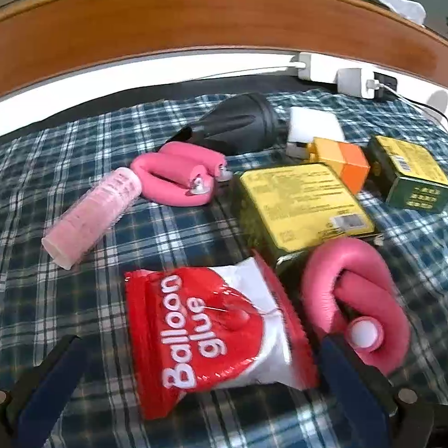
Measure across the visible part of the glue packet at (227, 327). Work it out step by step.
Actual size ≈ 6.8 cm
Opposite edges: (132, 347), (296, 314)
Size in the image = √((296 − 132)² + (347 − 314)²) = 167 px
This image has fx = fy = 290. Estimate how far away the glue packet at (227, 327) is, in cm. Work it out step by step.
Depth = focal length × actual size ÷ size in the image = 290 × 6.8 ÷ 167 = 11.8 cm
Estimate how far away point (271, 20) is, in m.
0.286
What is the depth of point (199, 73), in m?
0.332
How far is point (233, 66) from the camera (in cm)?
33.6
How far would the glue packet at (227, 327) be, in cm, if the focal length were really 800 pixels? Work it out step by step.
Depth = focal length × actual size ÷ size in the image = 800 × 6.8 ÷ 167 = 32.6 cm
